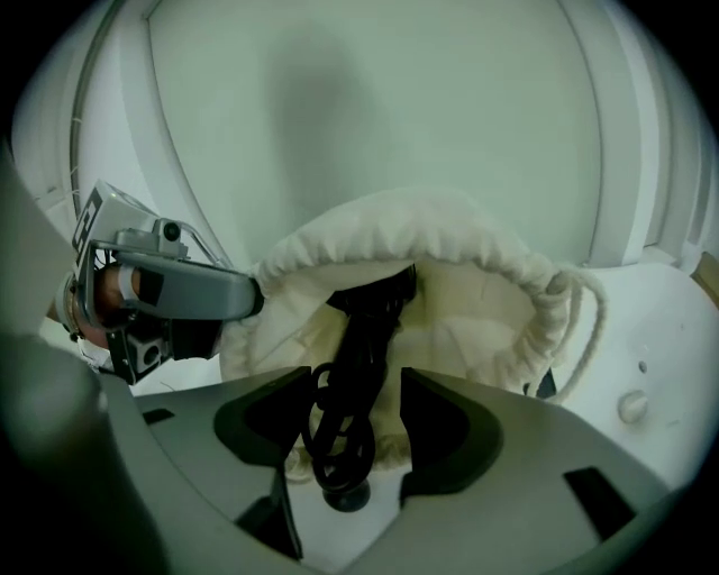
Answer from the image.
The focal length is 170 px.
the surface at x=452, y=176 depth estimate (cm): 37.1
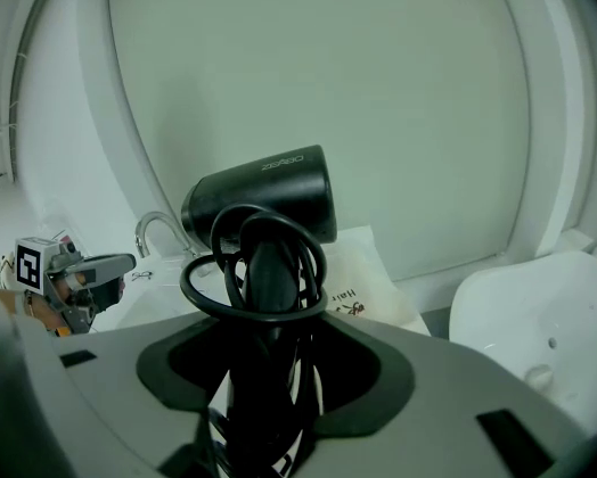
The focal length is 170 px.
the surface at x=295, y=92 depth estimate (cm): 37.8
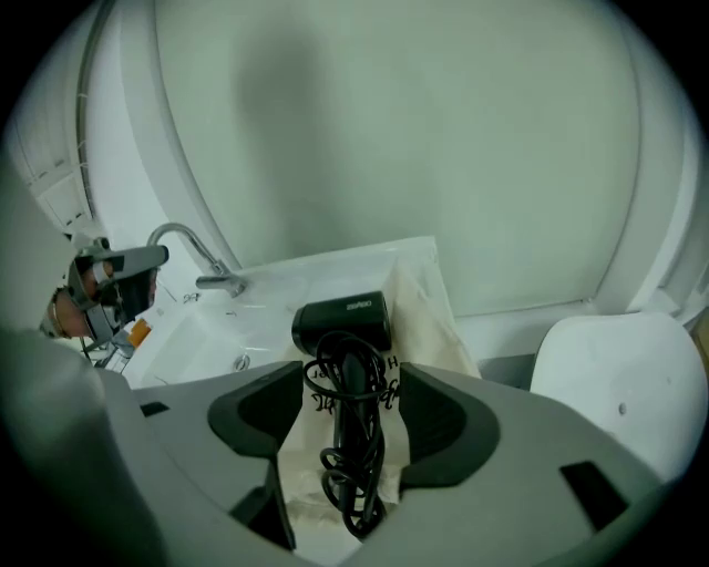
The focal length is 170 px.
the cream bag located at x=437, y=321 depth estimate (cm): 17.1
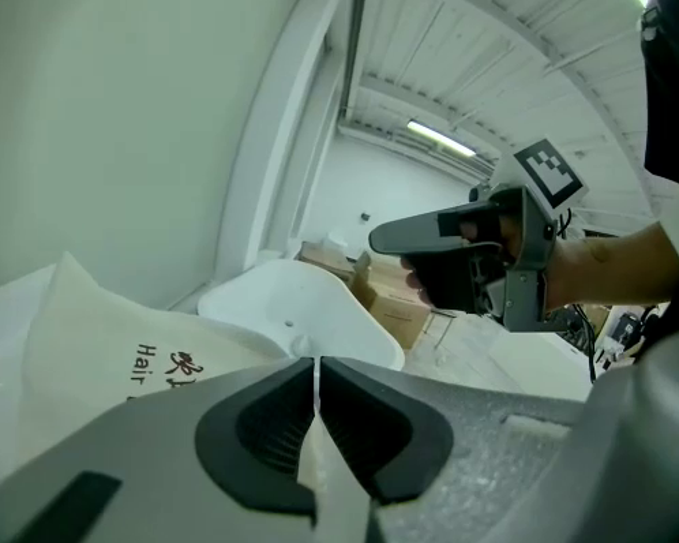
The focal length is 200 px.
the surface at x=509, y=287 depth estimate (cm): 13.3
